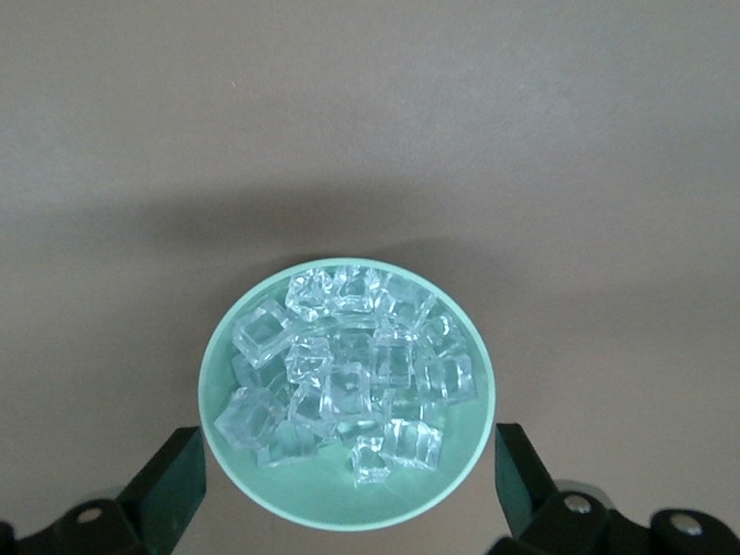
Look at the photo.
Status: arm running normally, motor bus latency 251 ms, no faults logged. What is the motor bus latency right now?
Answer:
The motor bus latency is 251 ms.
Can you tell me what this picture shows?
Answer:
A round pale green bowl holding clear, ice-like cubes sits on a plain greyish-brown surface between two dark gripper fingers.
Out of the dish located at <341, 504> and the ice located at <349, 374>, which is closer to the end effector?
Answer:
The ice is the nearer one.
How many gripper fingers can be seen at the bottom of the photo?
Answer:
Two fingers
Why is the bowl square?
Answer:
The bowl isn't square; it's round.
